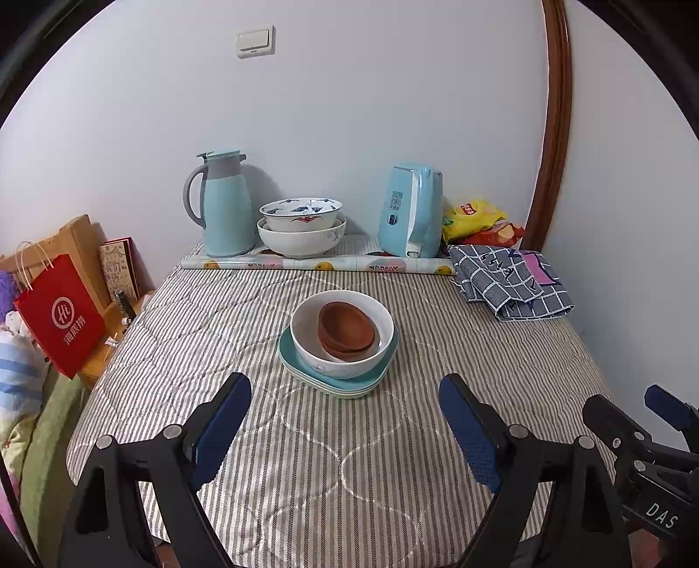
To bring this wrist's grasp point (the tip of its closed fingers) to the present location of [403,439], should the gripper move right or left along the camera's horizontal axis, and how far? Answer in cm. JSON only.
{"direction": "right", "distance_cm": 6.6}

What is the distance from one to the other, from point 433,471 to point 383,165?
0.628m

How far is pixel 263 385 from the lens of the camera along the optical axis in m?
0.325

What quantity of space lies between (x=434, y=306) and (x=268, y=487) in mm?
392

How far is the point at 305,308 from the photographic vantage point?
1.085 ft

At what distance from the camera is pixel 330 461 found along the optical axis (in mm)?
252

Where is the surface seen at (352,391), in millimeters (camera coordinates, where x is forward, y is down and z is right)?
(288, 97, 8)

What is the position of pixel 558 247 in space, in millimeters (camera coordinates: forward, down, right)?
(584, -165, 617)

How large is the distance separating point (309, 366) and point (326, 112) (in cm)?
55.4

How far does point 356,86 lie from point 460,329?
57.2cm

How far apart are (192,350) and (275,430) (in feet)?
0.626

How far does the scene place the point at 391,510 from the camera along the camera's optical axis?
0.208 metres

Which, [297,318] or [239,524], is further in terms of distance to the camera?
[297,318]

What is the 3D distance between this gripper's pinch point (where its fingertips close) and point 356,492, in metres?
0.183

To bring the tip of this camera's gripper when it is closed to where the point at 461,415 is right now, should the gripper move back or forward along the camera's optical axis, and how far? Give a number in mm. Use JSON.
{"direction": "back", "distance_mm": 39}

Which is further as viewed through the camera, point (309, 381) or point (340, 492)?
point (309, 381)

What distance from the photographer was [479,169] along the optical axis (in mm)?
589

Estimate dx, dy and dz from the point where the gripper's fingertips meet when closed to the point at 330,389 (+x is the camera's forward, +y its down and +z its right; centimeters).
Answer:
(16.0, 6.1, -1.7)

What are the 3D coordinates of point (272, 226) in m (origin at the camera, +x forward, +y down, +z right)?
(0.519, -0.158, -0.148)

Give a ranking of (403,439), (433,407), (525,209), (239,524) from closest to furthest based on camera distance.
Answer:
(239,524)
(403,439)
(433,407)
(525,209)

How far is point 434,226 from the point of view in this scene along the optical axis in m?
0.537

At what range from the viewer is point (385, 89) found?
0.474m

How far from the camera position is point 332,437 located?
275mm

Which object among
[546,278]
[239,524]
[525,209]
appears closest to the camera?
[239,524]

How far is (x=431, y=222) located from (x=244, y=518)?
586 millimetres

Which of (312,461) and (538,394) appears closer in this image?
(312,461)

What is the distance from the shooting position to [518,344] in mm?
393
